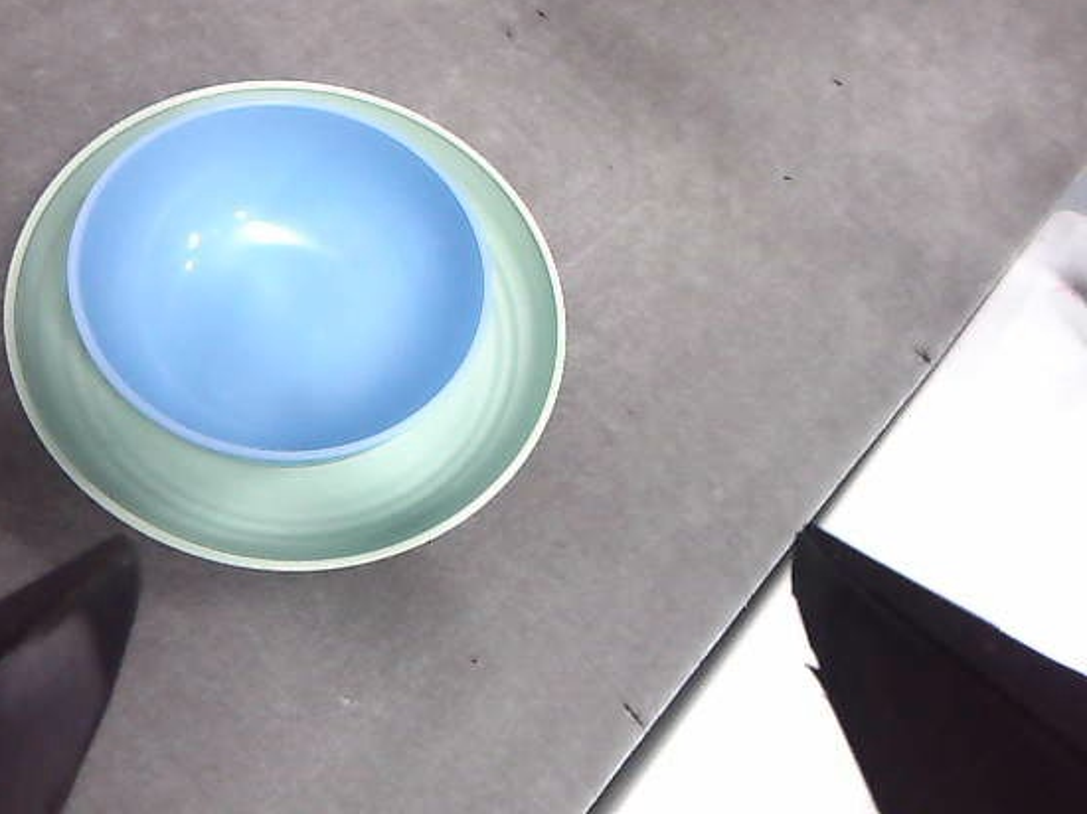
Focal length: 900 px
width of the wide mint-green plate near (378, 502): 0.192m
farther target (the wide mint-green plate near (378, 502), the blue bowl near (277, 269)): the blue bowl
